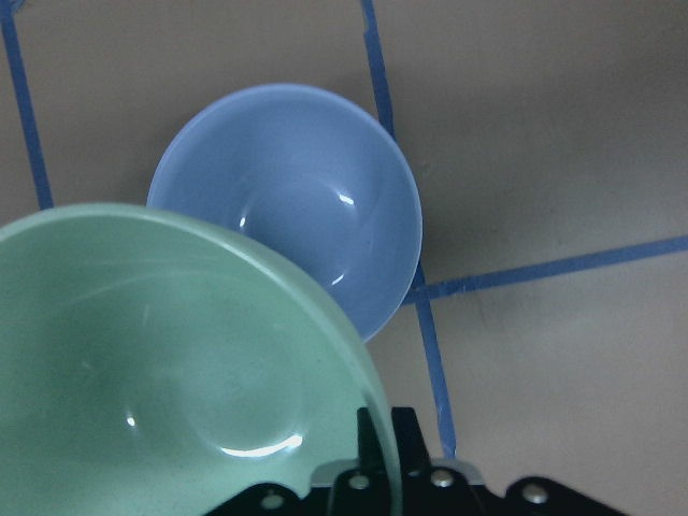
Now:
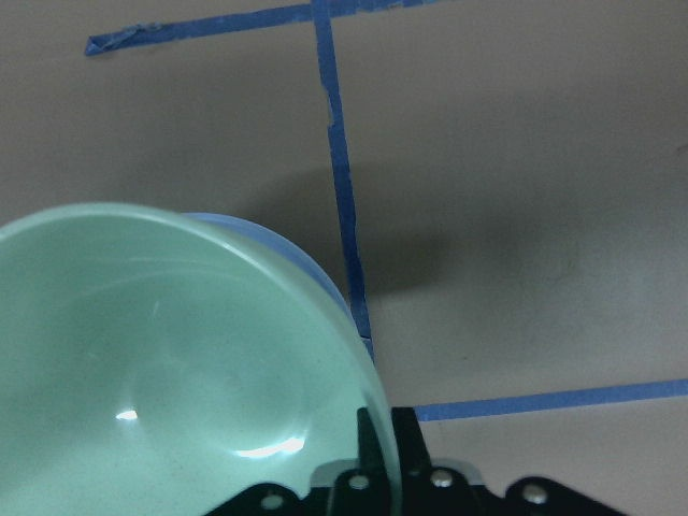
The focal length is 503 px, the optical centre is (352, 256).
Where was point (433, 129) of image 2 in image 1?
out of view
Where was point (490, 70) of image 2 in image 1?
out of view
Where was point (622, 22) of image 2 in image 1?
out of view
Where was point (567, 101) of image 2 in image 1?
out of view
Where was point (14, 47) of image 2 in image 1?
out of view
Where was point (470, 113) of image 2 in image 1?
out of view
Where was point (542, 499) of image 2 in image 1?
on the gripper
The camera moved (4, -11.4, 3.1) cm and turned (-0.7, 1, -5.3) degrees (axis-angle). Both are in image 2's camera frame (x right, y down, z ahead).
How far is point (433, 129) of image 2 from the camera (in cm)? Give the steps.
Same point in image 1: out of view, so can't triangulate
Depth ~ 27.6 cm
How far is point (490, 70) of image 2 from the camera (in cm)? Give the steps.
Same point in image 1: out of view, so can't triangulate
Depth ~ 27.0 cm
